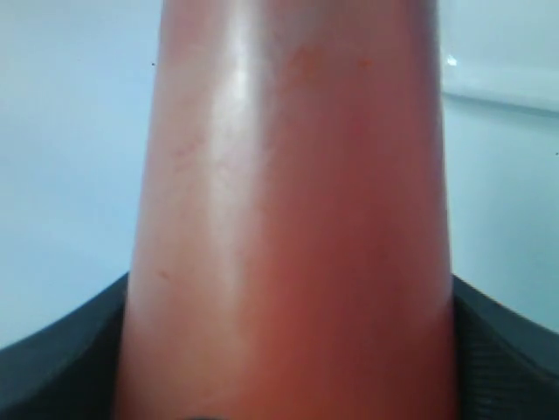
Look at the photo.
please estimate depth for the spot at (155, 358)
Options: 1.2 inches | 0.8 inches | 2.0 inches | 3.1 inches
-> 3.1 inches
please estimate depth for the spot at (16, 245)
Options: 16.5 inches | 66.1 inches | 33.0 inches | 132.3 inches
-> 16.5 inches
please estimate depth for the spot at (347, 185)
Options: 1.6 inches | 3.1 inches | 0.8 inches | 0.4 inches
-> 3.1 inches
